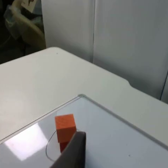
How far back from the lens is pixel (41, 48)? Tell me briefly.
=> About 82.2 inches.
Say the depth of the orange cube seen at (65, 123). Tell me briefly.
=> The camera is 21.2 inches from the orange cube seen at (65, 123).
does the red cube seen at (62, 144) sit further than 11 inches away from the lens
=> yep
